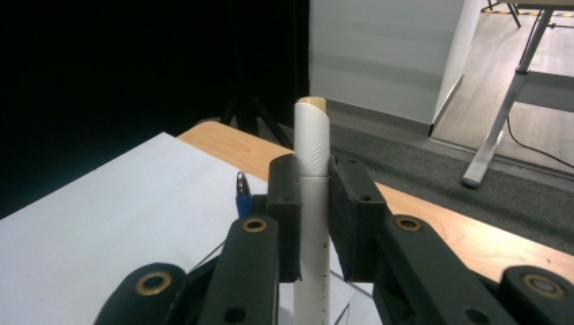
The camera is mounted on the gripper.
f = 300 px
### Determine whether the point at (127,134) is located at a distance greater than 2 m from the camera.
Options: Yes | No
No

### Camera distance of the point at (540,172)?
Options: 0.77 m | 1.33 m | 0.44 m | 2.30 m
1.33 m

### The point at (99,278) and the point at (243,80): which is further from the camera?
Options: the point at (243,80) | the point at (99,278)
the point at (243,80)

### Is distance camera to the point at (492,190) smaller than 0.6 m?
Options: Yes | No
No

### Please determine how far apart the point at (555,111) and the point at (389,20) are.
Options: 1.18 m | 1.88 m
1.18 m

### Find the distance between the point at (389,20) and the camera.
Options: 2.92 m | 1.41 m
1.41 m

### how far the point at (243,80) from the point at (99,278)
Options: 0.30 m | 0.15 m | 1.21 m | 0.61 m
1.21 m

